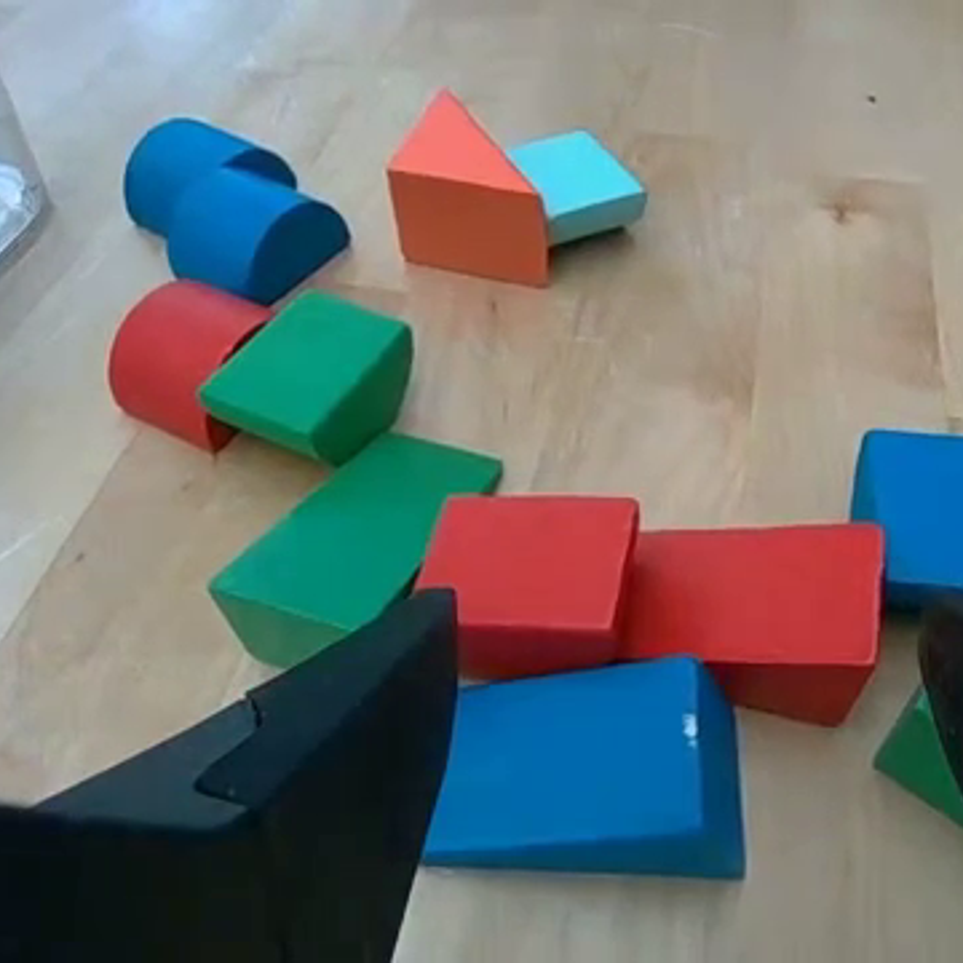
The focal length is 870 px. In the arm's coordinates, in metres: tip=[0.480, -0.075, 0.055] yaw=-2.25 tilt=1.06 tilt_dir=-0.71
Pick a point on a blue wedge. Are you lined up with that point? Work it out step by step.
Blue wedge: at (576, 766)
Where the gripper would land if it went straight down: (657, 748)
Error right in the picture ≈ -0.012 m
Error up in the picture ≈ -0.001 m
Picture right, in the arm's axes = (cos(yaw), sin(yaw)) = (cos(-2.25), sin(-2.25)) = (-0.628, -0.778)
Picture up, in the arm's axes = (-sin(yaw), cos(yaw)) = (0.778, -0.628)
Move = error right × picture right + error up × picture up = -0.012 × (-0.628, -0.778) + (-0.001) × (0.778, -0.628) = (0.007, 0.010) m
New position = tip + move = (0.480, -0.075) + (0.007, 0.010) = (0.487, -0.065) m
Length of the move = √(0.007² + 0.010²) = 0.012 m
Lined up (within 0.02 m)? 0.012 < 0.02, so yes
